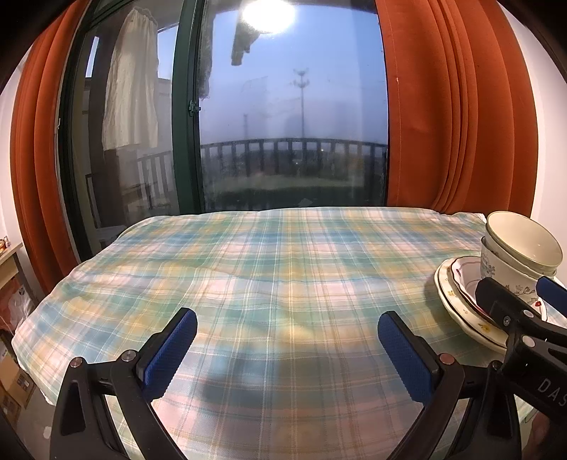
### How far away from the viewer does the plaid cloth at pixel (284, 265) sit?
Around 0.328 meters.

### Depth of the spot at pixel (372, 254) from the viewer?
It's about 0.353 meters away.

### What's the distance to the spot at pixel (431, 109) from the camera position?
Looks like 0.436 meters.

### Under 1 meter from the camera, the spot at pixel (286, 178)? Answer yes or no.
yes

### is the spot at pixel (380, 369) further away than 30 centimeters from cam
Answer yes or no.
no

